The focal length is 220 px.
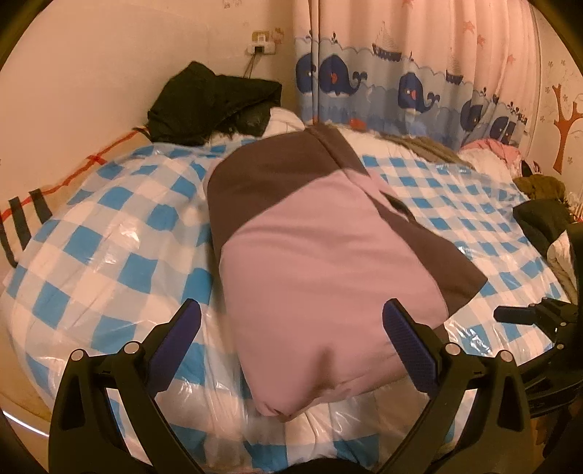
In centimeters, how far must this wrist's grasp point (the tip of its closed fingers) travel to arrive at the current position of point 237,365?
16.6

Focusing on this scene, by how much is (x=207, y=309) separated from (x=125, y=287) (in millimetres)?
133

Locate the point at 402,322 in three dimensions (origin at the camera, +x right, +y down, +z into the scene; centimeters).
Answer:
(5.1, 3.8, 8.9)

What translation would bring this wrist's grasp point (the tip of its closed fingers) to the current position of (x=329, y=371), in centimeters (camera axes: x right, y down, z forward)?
(3.2, 7.1, 2.7)

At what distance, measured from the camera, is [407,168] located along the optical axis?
0.768 m

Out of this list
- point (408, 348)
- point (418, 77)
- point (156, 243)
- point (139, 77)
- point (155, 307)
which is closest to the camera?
point (408, 348)

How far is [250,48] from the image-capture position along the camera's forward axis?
909 millimetres

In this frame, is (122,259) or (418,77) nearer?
(122,259)

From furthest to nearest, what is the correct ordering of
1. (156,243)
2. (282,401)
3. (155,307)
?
(156,243) > (155,307) > (282,401)

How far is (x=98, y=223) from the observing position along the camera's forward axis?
30.8 cm

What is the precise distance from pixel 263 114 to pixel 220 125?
0.193 meters

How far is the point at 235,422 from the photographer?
179 mm

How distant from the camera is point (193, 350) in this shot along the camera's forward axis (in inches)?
9.14

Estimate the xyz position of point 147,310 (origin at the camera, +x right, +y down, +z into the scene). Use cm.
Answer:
(-19.7, 9.8, 25.4)

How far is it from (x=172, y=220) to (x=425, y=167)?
36.12 inches

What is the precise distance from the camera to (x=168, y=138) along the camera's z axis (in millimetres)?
636

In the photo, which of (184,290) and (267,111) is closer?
(184,290)

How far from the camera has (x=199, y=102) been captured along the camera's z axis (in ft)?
2.280

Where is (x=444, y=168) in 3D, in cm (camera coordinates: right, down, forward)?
(67.0, -30.9, 77.5)

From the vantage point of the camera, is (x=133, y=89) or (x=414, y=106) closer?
(x=133, y=89)

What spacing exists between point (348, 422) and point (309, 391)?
9.5cm

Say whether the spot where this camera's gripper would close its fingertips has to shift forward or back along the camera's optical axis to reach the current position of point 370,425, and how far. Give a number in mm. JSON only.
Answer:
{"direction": "forward", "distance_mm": 45}

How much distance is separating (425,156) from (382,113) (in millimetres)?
311

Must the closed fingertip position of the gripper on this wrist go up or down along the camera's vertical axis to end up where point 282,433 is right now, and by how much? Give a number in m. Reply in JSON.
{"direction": "down", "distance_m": 0.173}

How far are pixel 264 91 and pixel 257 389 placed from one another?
3.376ft

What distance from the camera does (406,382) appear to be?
0.699ft

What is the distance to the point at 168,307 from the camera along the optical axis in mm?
270
